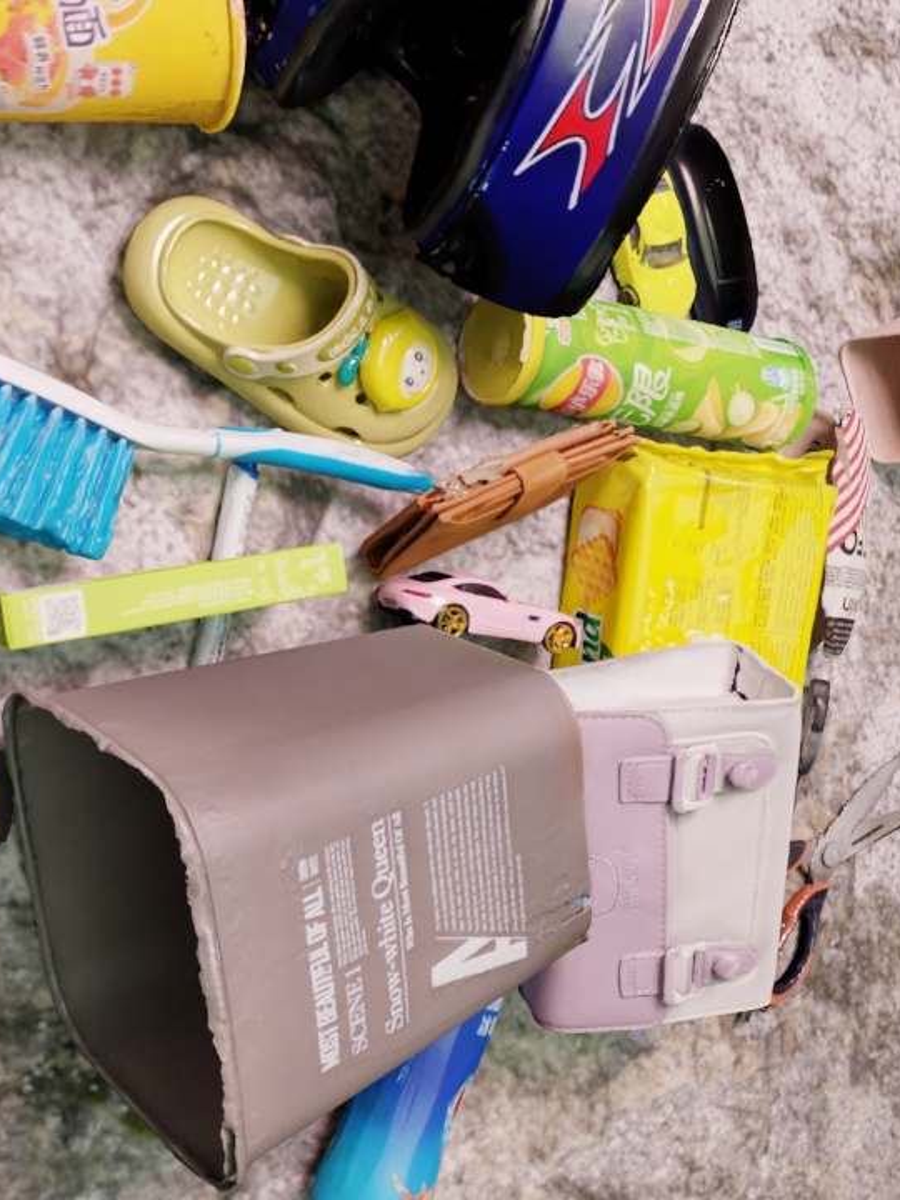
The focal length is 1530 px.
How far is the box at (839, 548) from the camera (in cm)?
98.9
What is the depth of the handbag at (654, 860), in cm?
83.0
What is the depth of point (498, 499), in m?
0.81
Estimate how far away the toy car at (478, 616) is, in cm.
84.9
